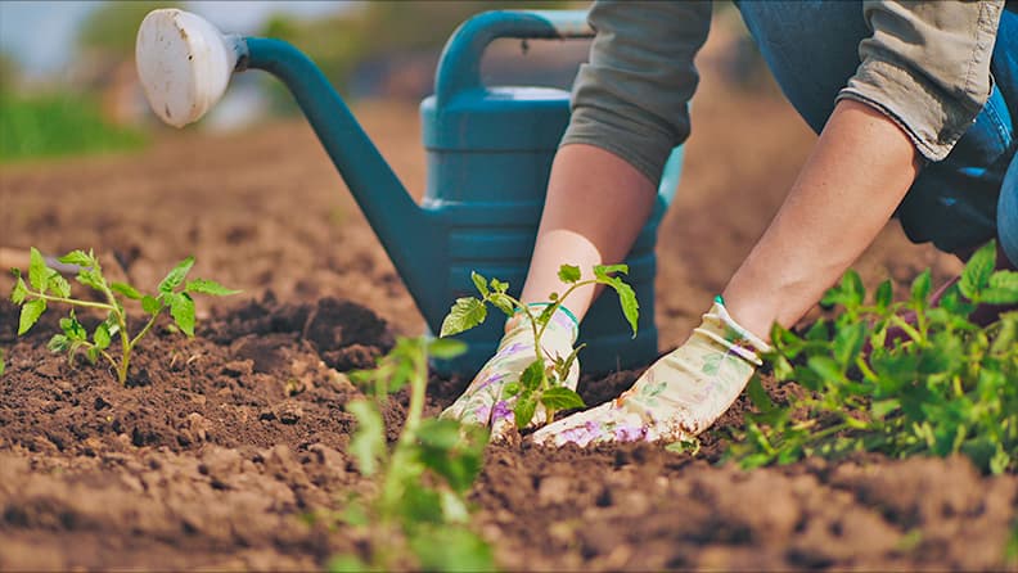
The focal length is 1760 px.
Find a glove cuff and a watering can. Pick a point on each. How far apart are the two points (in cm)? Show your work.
Glove cuff: at (732, 334), depth ≈ 136.8 cm
Watering can: at (460, 167), depth ≈ 164.8 cm
Difference in the image plane ≈ 26.5 cm
Depth difference = 164.8 - 136.8 = 28.0 cm
Total distance = sqrt(difference in the image plane^2 + depth difference^2) = sqrt(26.5^2 + 28.0^2) = 38.6 cm
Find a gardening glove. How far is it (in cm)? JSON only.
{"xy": [672, 389], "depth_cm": 136.6}
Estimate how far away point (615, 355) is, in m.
1.681
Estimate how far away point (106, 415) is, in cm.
138.4
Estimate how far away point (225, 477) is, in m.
1.233
